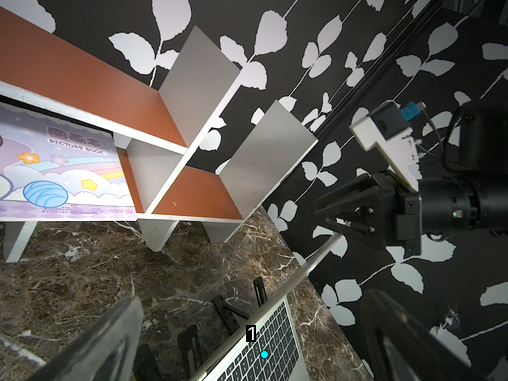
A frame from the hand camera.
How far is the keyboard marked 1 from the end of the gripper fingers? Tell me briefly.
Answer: Around 0.328 m, I'd say.
